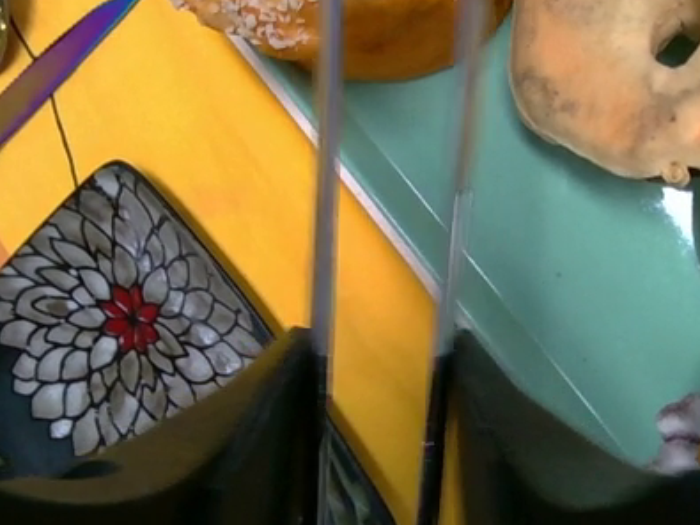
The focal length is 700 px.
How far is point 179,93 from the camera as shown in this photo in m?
0.30

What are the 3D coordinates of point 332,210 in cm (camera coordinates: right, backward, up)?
(-0.6, -27.1, 2.0)

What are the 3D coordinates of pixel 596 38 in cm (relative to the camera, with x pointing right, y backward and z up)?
(7.2, -19.7, 6.6)

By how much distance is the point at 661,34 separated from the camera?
0.19 m

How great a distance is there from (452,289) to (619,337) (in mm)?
62

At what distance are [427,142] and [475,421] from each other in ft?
0.59

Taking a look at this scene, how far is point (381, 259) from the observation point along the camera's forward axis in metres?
0.27

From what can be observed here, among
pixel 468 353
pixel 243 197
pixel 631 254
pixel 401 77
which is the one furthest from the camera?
pixel 243 197

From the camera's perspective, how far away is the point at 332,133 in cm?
27.3

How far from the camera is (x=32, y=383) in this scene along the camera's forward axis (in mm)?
324

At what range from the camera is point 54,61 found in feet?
1.06

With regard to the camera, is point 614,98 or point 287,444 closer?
point 287,444

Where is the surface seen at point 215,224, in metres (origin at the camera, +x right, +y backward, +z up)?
(-0.054, -0.290, 0.016)

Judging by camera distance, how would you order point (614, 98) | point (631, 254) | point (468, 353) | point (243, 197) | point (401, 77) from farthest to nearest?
point (243, 197)
point (401, 77)
point (631, 254)
point (614, 98)
point (468, 353)

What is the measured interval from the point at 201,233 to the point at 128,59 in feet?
0.27

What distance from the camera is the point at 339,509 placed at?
0.26m

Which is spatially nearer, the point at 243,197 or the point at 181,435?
the point at 181,435

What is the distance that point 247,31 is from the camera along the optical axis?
20.6cm

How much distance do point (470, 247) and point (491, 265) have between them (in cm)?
1.0

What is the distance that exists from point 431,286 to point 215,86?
12.2 centimetres

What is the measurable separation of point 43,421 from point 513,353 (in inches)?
8.39

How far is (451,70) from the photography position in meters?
0.26

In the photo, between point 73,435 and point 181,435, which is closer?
point 181,435
